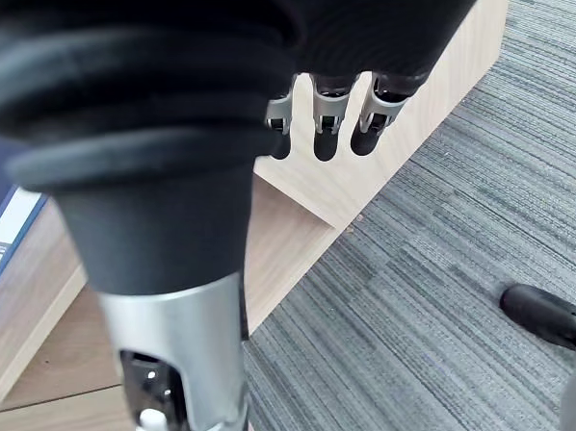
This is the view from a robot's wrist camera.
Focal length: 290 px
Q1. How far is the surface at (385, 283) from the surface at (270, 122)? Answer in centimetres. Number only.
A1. 50.7

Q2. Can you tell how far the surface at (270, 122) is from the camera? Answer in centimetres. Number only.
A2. 14.4

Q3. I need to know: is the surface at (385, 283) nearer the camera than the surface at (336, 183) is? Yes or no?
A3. no

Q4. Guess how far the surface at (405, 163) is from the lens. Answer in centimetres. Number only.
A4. 61.9

